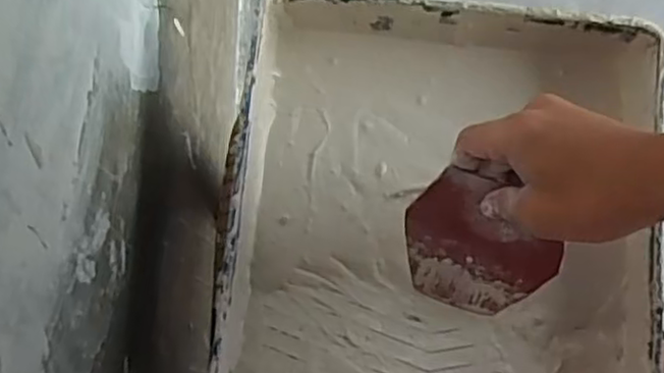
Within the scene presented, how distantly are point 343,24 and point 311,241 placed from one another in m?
0.16

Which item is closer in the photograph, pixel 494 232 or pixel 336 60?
pixel 494 232

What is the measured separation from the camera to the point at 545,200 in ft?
1.18

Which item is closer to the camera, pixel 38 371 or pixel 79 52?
pixel 38 371

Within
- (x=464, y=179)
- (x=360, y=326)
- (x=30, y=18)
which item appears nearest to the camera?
(x=30, y=18)

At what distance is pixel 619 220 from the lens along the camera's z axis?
35.3 cm

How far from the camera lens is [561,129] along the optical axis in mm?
364

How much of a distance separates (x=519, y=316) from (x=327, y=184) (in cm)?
15.7

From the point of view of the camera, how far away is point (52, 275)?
1.120 feet

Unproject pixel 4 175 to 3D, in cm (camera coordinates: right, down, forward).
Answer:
(-13.4, -0.4, 28.8)

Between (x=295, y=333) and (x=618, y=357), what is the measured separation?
21.7 centimetres

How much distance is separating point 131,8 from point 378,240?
8.83 inches

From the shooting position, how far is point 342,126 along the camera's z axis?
0.50 m

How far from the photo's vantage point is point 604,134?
35.9cm

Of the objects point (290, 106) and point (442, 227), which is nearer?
point (442, 227)

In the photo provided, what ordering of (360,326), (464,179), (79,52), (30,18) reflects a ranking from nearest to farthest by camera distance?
(30,18), (79,52), (464,179), (360,326)

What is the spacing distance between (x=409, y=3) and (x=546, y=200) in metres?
0.18

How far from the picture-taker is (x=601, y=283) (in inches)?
18.78

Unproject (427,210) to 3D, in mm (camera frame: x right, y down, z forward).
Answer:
(60, 15, 443)

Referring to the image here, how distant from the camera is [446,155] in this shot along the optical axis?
0.49m

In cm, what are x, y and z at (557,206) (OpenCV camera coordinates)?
(11.5, 1.0, 35.9)

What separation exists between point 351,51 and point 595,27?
16.8cm

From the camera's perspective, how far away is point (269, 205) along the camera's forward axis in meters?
0.48
